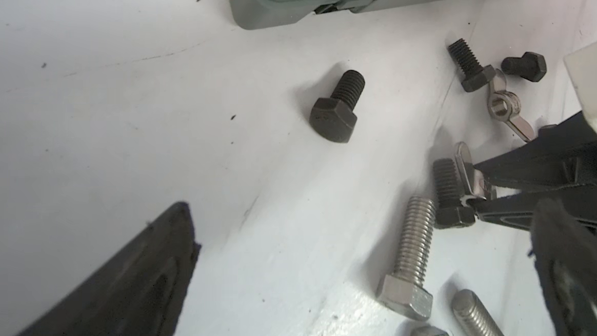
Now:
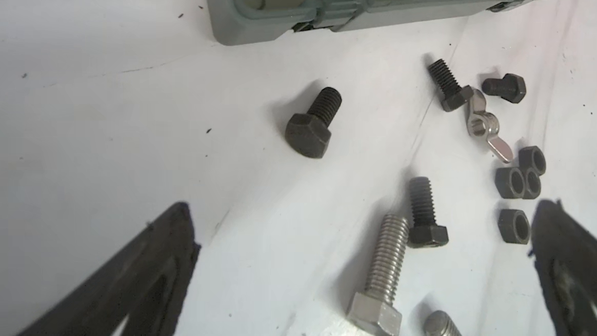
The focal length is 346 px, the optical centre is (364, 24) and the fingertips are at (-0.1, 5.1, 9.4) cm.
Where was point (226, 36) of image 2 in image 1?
[247, 19]
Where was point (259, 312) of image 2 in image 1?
[292, 296]
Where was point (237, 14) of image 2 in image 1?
out of view
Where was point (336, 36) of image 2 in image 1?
[356, 17]
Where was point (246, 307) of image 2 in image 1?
[278, 292]
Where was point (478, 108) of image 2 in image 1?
[499, 88]
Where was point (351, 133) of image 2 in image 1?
[375, 115]
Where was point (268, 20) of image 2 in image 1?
[293, 3]
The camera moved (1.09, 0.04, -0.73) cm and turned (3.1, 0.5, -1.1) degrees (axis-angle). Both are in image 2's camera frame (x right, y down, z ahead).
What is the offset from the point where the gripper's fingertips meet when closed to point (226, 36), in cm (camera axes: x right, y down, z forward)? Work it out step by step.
Same point in image 1: (247, 19)
Lens distortion: small
With the camera's turn undone = (247, 19) rotated by (-3.1, -0.5, 1.1) degrees = (244, 35)
Disparity in x = 244 − 226 = 18 px
Pixels from centre = 244 − 364 = -120 px
Depth = (focal length × move right − pixels from centre × move ahead) ÷ disparity = (346 × 1.09 − (-120) × (-0.73)) ÷ 18 = (377.14 − 87.6) ÷ 18 = 289.54 ÷ 18 = 16.1 cm
Right of the camera = (x − centre x) × depth ÷ focal length = (226 − 364) × 16.1 ÷ 346 = -6.4 cm
Down from the camera = (y − centre y) × depth ÷ focal length = (36 − 24) × 16.1 ÷ 346 = 0.6 cm
From the fingertips = (right, down, depth) − fingertips = (-6.4, 0.6, 16.1) − (-0.1, 5.1, 9.4) = (-6.3, -4.5, 6.7) cm
Would the fingertips close on that exact spot? no
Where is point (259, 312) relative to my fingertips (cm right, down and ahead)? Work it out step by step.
Same point in image 1: (292, 296)
Lens distortion: small
With the camera's turn undone = (292, 296) rotated by (-3.1, -0.5, 1.1) degrees = (280, 327)
Disparity in x = 280 − 259 = 21 px
Pixels from centre = 280 − 364 = -84 px
Depth = (focal length × move right − pixels from centre × move ahead) ÷ disparity = (346 × 1.09 − (-84) × (-0.73)) ÷ 21 = (377.14 − 61.32) ÷ 21 = 315.82 ÷ 21 = 15.0 cm
Right of the camera ≈ -4.6 cm
Down from the camera ≈ 11.7 cm
From the fingertips = (right, down, depth) − fingertips = (-4.6, 11.7, 15.0) − (-0.1, 5.1, 9.4) = (-4.5, 6.6, 5.6) cm
Would the fingertips close on that exact spot? no
